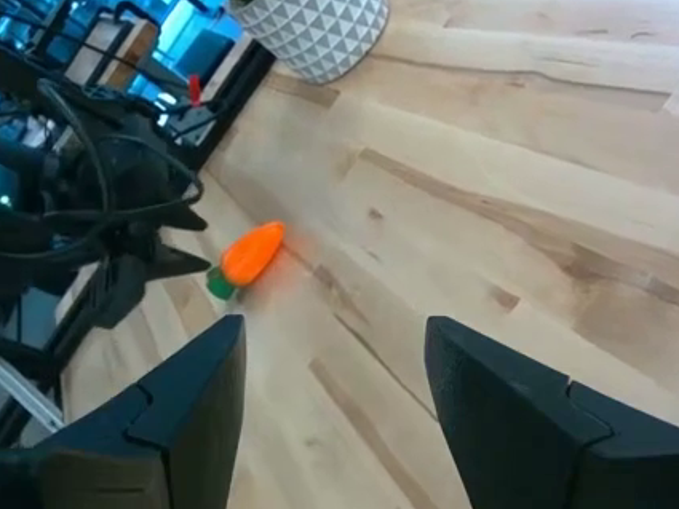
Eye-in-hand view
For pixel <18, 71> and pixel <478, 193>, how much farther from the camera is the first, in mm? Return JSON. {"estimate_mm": 154}
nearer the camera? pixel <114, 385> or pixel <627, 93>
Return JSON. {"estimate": "pixel <627, 93>"}
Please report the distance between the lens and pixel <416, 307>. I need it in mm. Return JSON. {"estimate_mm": 367}
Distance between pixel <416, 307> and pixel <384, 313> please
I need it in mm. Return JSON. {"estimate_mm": 27}
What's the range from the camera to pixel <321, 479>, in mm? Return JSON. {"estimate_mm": 353}
